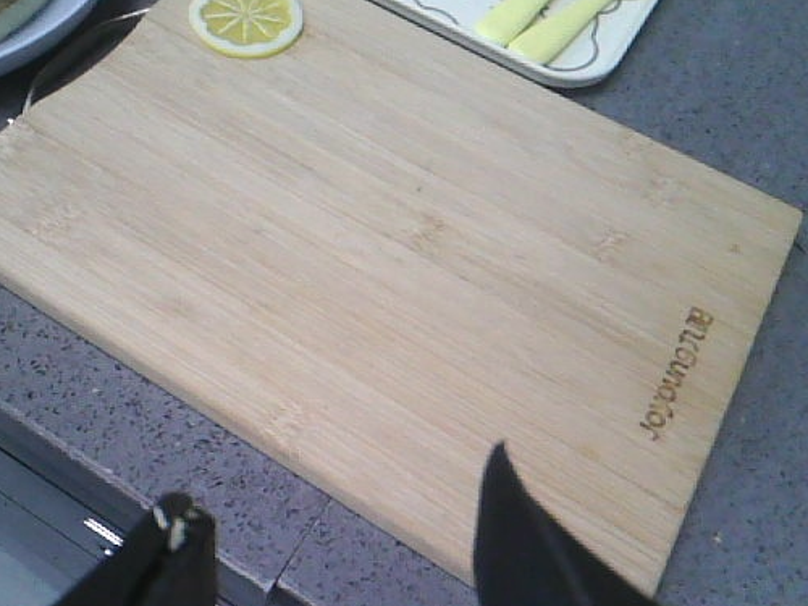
How much does the wrist need to advance for the fingertips to be even with the lemon? [centimetres]

33.9

Up or down, going by the wrist camera, to point the end effector at the lemon?

up

left or right to line up w/ the lemon?

left

